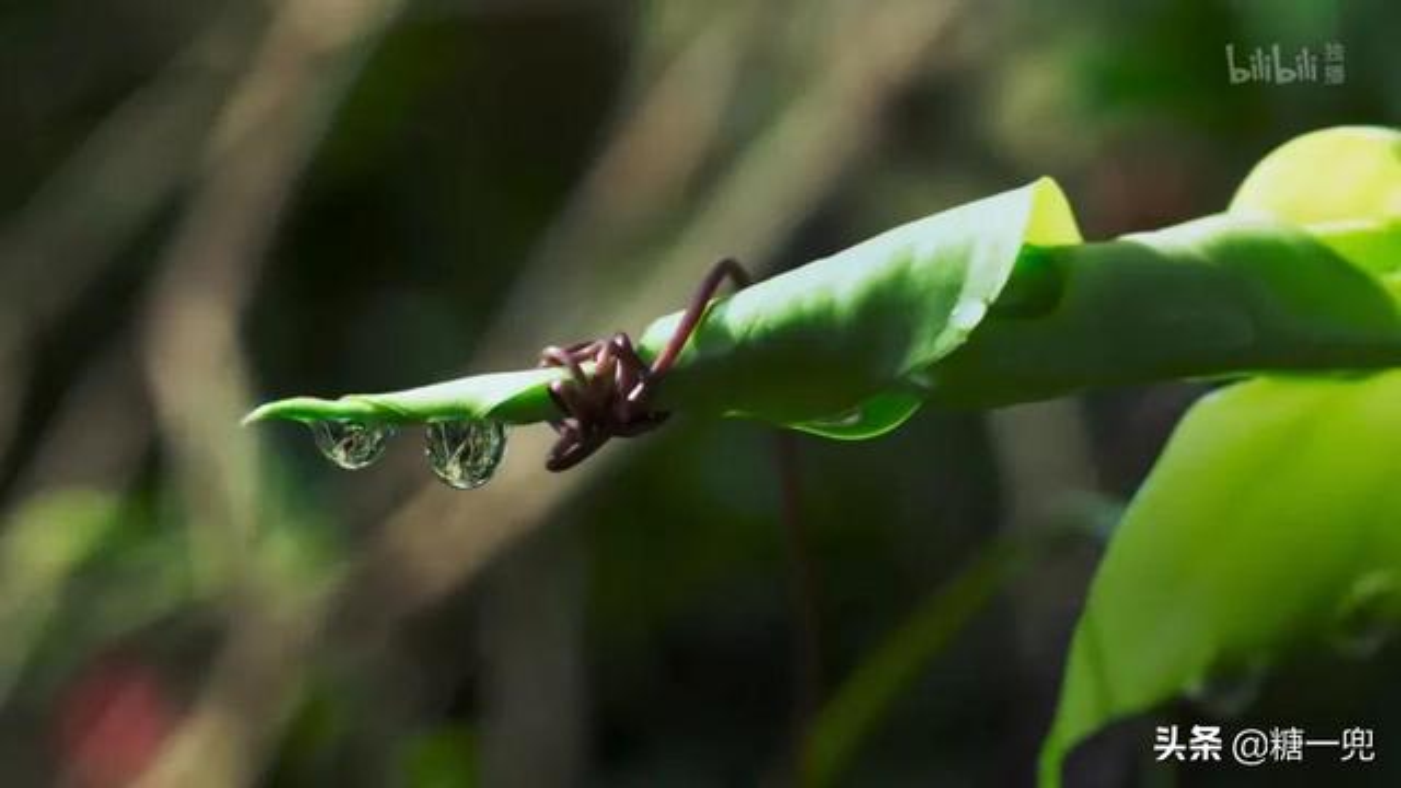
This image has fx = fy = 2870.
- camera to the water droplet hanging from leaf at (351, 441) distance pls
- ~16 cm
